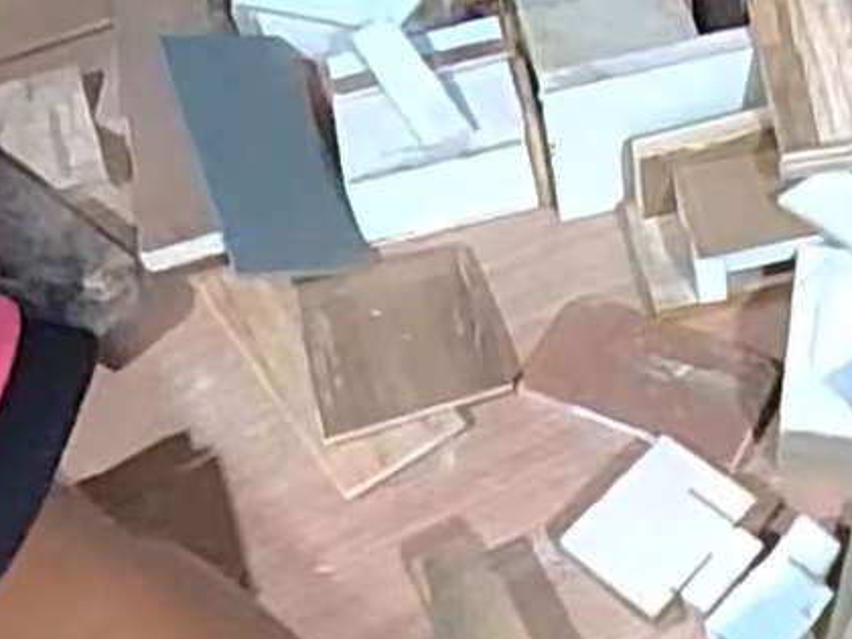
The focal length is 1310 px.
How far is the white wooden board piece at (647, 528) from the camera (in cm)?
64.6
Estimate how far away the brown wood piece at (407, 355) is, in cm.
74.9
